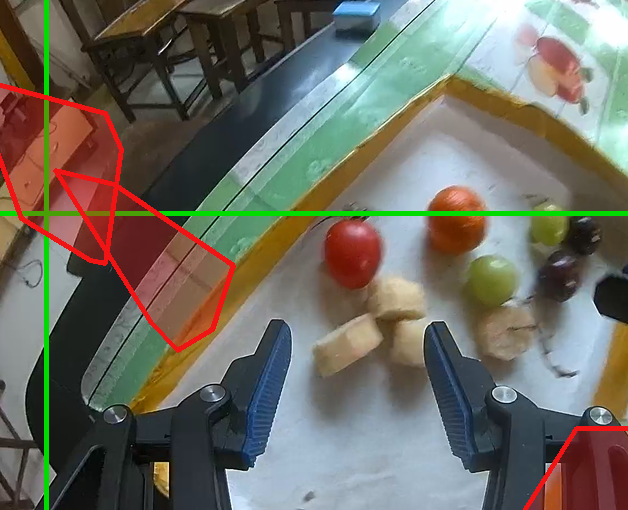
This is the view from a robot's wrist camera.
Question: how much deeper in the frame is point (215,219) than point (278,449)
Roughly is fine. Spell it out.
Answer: three centimetres

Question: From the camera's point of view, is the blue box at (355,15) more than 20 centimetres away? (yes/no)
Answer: yes

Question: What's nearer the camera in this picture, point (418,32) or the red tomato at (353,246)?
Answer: the red tomato at (353,246)

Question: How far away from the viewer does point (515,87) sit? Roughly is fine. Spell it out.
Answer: twenty-two centimetres

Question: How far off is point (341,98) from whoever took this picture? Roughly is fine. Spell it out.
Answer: twenty-three centimetres

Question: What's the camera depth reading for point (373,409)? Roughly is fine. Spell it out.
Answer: sixteen centimetres

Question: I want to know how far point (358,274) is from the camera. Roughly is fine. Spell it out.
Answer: sixteen centimetres

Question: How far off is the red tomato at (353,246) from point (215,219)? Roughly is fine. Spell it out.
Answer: eight centimetres

